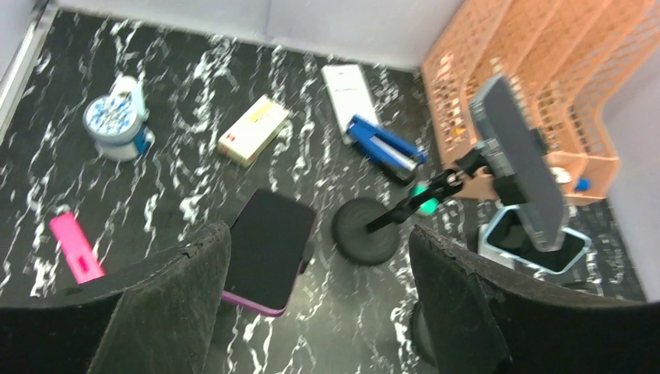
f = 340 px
**Question:** Tell me how long the blue stapler near (391, 152) is, end to end.
**Answer:** roughly 14.2 centimeters

**Question:** Before the grasp: does the blue stapler near (391, 152) fit within a 3 centimeters grip aperture?
**Answer:** no

**Question:** Find the real distance, not the image one, between the phone near (273, 225) and the blue stapler near (391, 152).
**Answer:** roughly 33.2 centimeters

**Question:** Which one is farther, camera-wise: the phone near (273, 225) or the blue stapler near (391, 152)?
**Answer:** the blue stapler

